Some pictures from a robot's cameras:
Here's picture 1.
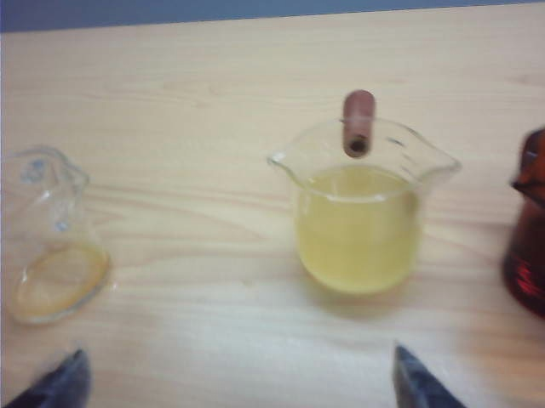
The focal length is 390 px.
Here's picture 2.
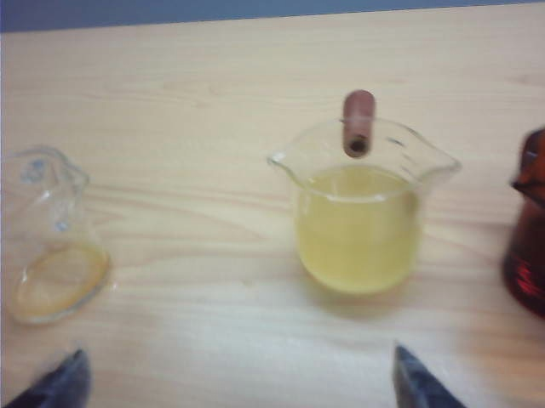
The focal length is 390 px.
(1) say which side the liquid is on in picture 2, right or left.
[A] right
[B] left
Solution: B
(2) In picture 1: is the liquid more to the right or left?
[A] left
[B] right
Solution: A
